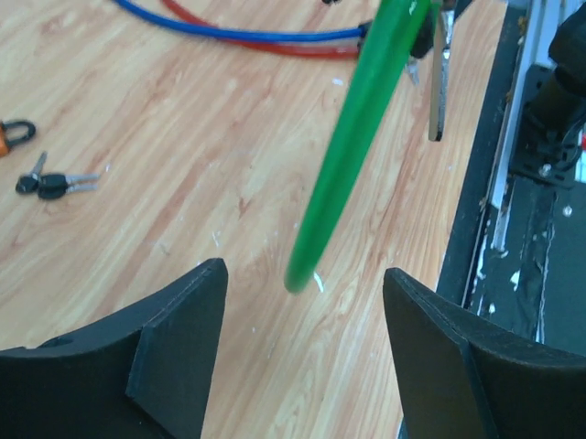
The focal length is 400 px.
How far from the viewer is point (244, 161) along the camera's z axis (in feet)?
1.40

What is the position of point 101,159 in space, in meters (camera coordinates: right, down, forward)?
(-0.202, -0.063, 0.419)

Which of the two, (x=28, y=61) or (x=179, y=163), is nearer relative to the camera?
(x=179, y=163)

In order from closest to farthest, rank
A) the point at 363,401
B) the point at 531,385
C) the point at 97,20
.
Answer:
1. the point at 531,385
2. the point at 363,401
3. the point at 97,20

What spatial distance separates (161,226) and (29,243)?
4.69 inches

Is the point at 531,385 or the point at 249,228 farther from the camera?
the point at 249,228

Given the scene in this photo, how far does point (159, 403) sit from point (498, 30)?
0.67 m

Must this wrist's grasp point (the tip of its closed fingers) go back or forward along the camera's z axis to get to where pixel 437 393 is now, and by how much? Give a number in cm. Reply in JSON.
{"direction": "back", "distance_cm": 6.3}

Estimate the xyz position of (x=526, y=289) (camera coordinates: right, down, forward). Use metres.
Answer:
(0.222, 0.066, 0.367)

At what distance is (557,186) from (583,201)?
0.03 m

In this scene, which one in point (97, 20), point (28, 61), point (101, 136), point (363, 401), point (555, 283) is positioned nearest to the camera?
point (363, 401)

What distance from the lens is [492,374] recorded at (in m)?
0.06

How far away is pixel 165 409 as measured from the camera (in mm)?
90

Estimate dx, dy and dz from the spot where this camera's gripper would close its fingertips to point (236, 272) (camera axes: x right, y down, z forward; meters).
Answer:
(-0.054, 0.028, 0.215)

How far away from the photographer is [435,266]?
0.38 meters

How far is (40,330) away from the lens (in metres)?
0.33

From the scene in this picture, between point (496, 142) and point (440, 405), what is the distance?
0.46 metres

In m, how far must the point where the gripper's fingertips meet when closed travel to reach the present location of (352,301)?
0.22

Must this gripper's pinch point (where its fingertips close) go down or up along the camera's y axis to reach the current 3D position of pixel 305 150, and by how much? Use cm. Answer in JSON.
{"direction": "up", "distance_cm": 9.7}

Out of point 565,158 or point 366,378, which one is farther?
point 565,158

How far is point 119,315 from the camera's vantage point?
0.10 metres

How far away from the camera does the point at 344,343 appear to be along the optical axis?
33.6cm

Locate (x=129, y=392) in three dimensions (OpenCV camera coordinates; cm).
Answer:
(-3.0, 3.2, 7.3)

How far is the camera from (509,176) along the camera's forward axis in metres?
0.44

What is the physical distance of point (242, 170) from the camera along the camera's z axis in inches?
16.60

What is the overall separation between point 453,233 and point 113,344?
383mm

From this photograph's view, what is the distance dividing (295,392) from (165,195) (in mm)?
226
